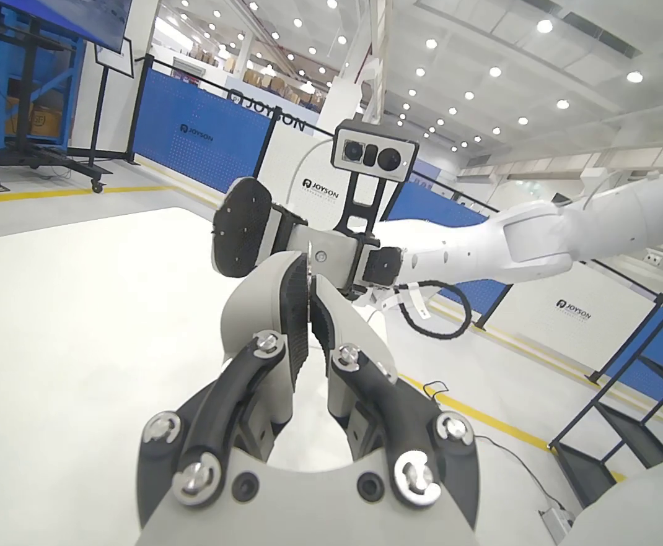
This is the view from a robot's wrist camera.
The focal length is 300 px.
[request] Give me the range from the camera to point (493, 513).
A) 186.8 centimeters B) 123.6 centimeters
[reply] B
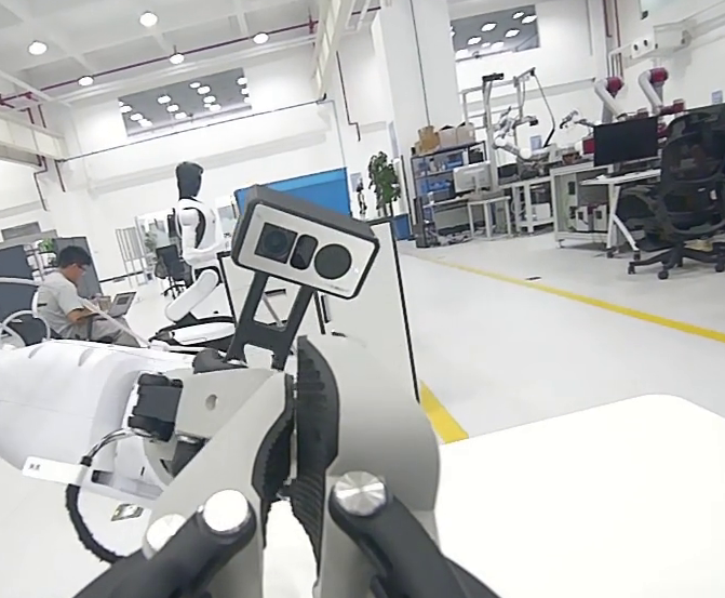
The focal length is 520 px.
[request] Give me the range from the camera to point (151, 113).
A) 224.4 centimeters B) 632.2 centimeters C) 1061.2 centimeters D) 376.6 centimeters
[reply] B
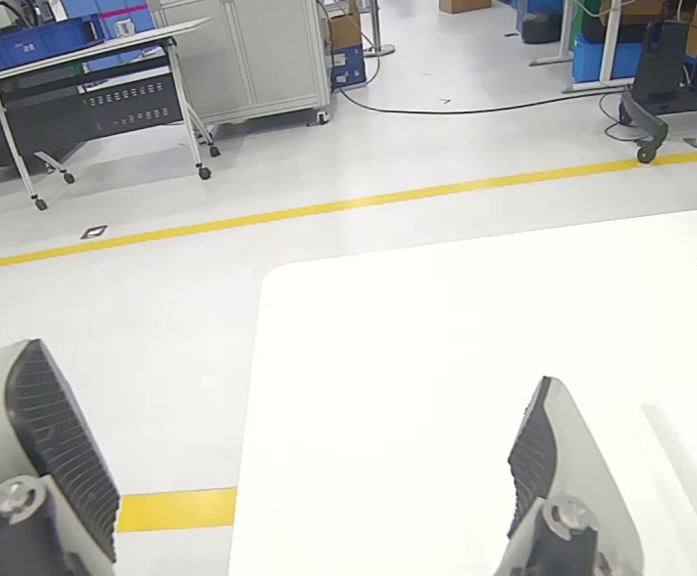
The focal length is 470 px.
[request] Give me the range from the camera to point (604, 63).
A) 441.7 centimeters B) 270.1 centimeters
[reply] B
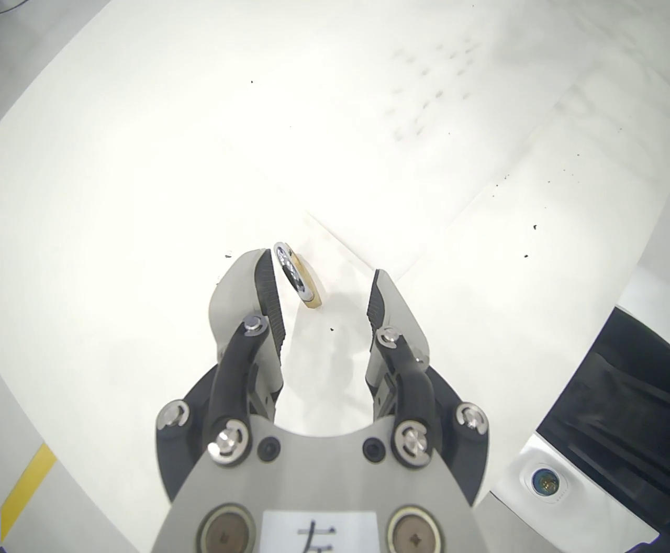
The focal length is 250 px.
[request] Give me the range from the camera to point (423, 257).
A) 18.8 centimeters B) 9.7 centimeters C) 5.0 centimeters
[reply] A
